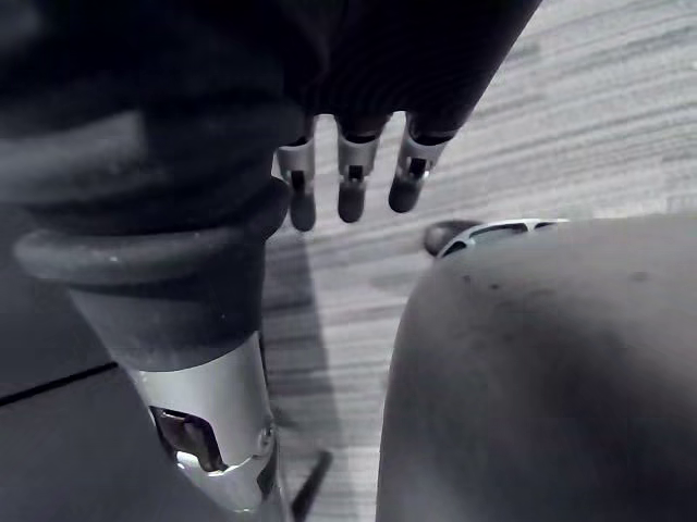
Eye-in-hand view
1. What's the depth to the point at (463, 77), in inches?
3.1
2. What's the depth to the point at (133, 347), in inches?
2.4
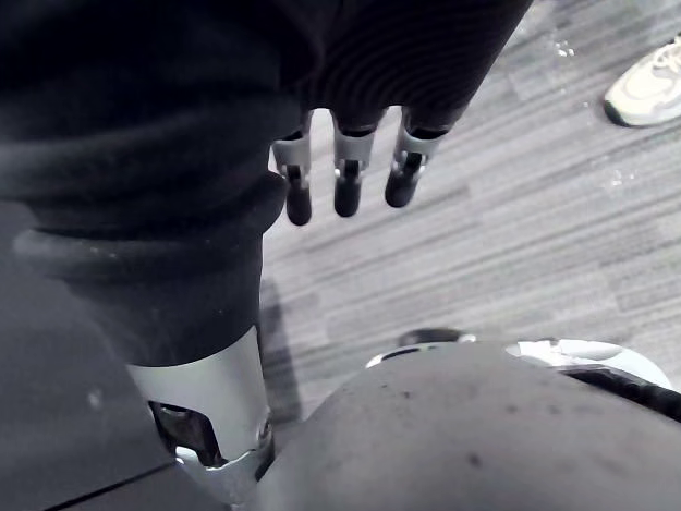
3. What's the depth to the point at (400, 253), in inches?
26.3
4. What's the depth to the point at (356, 147), in inches?
5.2
